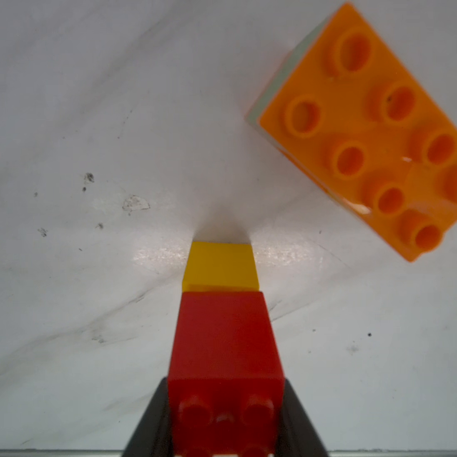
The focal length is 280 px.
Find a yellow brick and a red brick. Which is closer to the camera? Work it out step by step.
Yellow brick: at (221, 269), depth ≈ 12.1 cm
Red brick: at (225, 342), depth ≈ 8.3 cm
Comparison: 8.3 < 12.1
Closer to the camera: red brick
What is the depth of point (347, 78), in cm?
6.7
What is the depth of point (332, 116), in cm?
7.1
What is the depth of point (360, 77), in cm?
6.7
